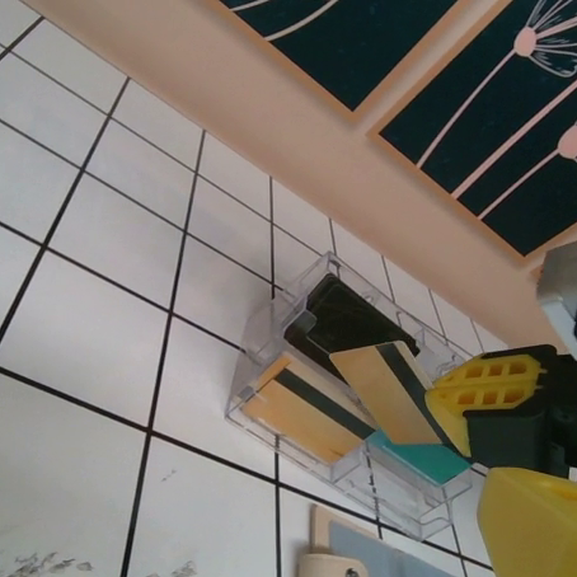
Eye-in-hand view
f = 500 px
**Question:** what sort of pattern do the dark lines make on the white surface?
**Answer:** a grid of square tiles

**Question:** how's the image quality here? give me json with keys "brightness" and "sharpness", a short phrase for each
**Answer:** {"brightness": "a bit dim", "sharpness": "slightly soft"}

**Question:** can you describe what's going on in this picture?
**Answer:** a gripper with yellow fingers is holding a tan card with a dark stripe over a clear plastic organizer. the organizer sits on a white tiled surface and has another striped card, a black item and something teal in it. dark panels with pale plant-like drawings are at the top, and part of a beige and grey-blue object shows at the bottom.

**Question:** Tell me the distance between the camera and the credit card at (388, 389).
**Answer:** 12.2 inches.

